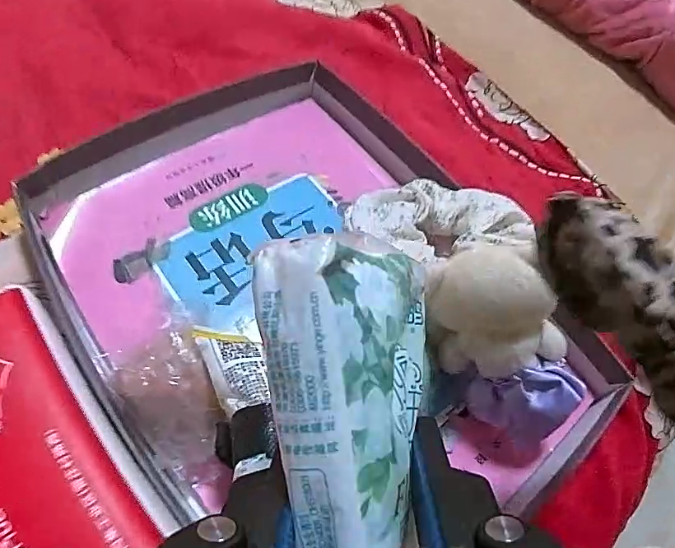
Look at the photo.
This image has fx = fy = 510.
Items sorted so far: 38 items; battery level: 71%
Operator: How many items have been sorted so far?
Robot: So far, 38 items have been sorted.
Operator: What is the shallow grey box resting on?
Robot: The shallow grey box is resting on a red cloth with a pattern on it.
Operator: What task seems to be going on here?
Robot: Moving a leaf-patterned packet with a gripper.
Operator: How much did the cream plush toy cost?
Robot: I can't tell what the plush toy cost from a photo.
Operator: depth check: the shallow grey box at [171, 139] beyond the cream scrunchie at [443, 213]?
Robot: yes
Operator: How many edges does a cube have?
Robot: A cube has 12 edges.
